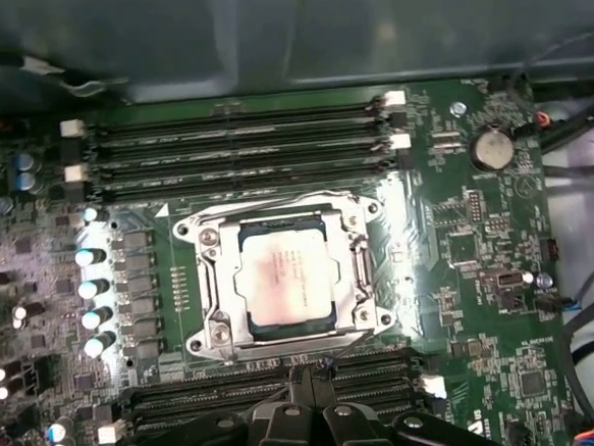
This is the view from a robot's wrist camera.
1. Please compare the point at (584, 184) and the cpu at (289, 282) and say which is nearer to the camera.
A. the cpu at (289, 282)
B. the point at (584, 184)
A. the cpu at (289, 282)
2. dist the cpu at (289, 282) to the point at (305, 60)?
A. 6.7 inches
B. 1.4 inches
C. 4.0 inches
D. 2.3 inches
C. 4.0 inches
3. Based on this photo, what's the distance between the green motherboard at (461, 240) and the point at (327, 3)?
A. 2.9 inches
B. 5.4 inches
B. 5.4 inches
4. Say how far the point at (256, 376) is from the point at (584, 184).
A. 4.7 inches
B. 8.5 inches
B. 8.5 inches
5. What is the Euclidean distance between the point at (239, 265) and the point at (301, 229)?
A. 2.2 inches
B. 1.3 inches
B. 1.3 inches
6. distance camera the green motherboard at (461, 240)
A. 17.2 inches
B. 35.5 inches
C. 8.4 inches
C. 8.4 inches
